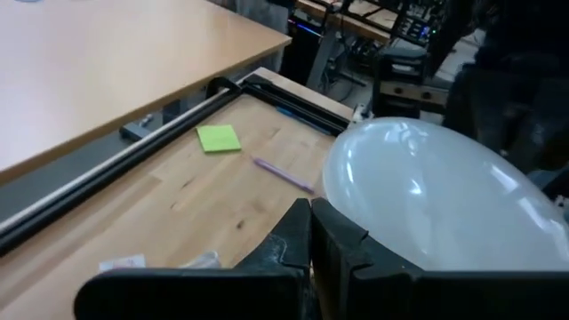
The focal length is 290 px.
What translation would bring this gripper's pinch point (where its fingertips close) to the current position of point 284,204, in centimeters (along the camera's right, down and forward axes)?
(-1.3, 5.3, 39.3)

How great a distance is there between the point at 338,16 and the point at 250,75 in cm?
134.2

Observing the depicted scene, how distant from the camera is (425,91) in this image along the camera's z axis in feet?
0.668

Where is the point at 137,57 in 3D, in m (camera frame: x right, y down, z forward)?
(-0.405, -0.286, 0.776)

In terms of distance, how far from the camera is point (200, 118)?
0.605m

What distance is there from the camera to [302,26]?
7.144 ft

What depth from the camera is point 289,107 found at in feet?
2.373

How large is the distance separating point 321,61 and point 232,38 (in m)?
1.253

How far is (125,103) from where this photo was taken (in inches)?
24.38

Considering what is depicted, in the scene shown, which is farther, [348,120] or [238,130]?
[348,120]

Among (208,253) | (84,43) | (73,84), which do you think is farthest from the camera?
(84,43)

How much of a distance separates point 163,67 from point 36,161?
40.8cm

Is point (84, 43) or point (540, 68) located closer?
point (540, 68)

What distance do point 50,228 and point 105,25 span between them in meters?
0.755

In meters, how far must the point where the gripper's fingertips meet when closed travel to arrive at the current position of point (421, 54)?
0.161

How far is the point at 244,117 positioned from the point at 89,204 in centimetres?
35.7

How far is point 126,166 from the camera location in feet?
1.508

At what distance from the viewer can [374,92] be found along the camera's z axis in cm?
22.8

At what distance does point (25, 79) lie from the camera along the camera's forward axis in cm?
59.2

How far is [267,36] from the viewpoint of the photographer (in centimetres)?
117.5

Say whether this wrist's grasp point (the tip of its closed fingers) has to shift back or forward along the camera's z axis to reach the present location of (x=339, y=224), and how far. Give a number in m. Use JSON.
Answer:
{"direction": "back", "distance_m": 0.029}

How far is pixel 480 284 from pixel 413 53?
206mm

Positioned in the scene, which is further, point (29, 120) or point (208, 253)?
point (29, 120)

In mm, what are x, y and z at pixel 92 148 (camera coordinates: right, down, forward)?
(-360, -27, 531)

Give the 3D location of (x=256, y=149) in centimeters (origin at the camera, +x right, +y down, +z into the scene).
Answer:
(-6.1, -2.6, 59.2)

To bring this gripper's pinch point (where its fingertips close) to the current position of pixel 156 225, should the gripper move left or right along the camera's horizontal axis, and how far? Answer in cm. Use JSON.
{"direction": "left", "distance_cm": 19.6}

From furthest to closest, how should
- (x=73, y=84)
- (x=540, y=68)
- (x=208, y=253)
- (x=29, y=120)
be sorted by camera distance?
1. (x=73, y=84)
2. (x=29, y=120)
3. (x=208, y=253)
4. (x=540, y=68)
